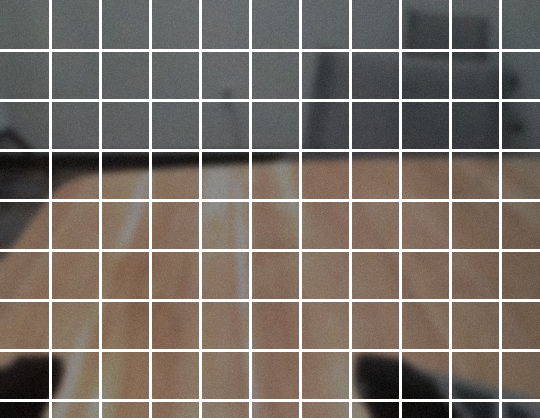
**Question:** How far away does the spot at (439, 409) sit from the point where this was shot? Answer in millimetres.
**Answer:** 80 mm.

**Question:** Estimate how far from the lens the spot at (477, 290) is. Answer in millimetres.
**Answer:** 535 mm.

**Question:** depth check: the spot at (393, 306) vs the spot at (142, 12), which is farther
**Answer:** The spot at (142, 12).

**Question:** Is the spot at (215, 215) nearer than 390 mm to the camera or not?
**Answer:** No.

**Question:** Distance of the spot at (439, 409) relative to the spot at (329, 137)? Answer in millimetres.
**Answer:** 1085 mm.

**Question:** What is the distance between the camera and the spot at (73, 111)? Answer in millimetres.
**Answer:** 2542 mm.

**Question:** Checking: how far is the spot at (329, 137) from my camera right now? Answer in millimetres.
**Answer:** 1138 mm.

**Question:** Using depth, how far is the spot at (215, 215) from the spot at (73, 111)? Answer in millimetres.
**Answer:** 2225 mm.

